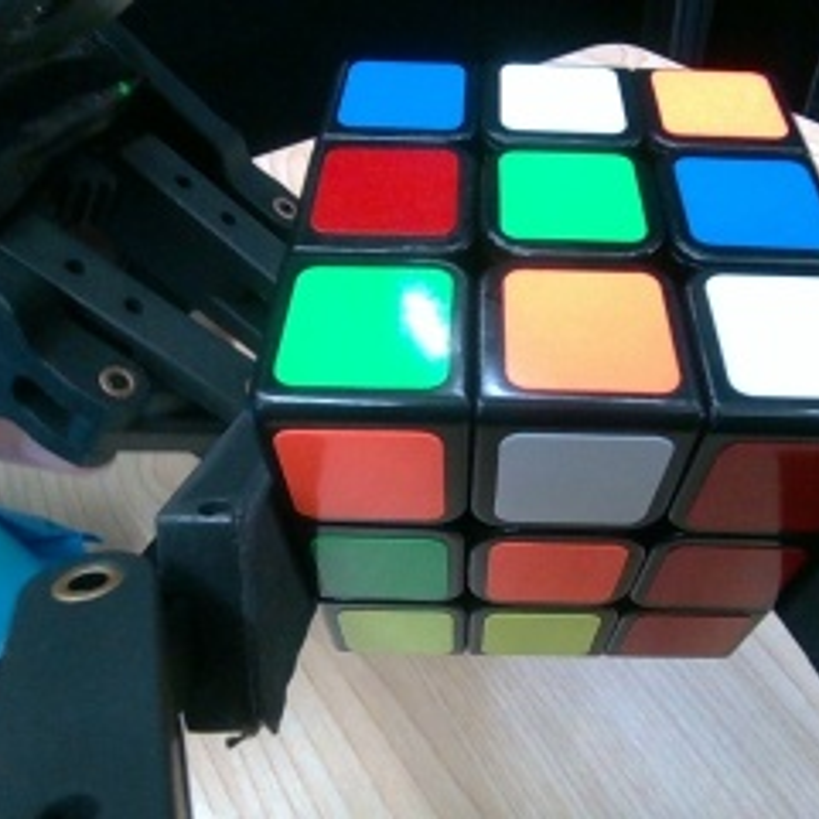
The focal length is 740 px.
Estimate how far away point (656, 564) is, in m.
0.071
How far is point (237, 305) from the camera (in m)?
0.144
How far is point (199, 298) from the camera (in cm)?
14.5
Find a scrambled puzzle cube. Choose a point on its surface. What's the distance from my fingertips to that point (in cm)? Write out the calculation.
Where the fingertips would meet: at (521, 465), depth ≈ 11.2 cm
Scrambled puzzle cube: at (585, 322), depth ≈ 5.9 cm
Forward = object depth − fingertip depth = 5.9 − 11.2 = -5.3 cm
Right of the fingertips ≈ 0.1 cm
Down from the fingertips ≈ -1.5 cm
Distance = √(forward² + right² + down²) = √((-5.3)² + 0.1² + (-1.5)²) = 5.5 cm
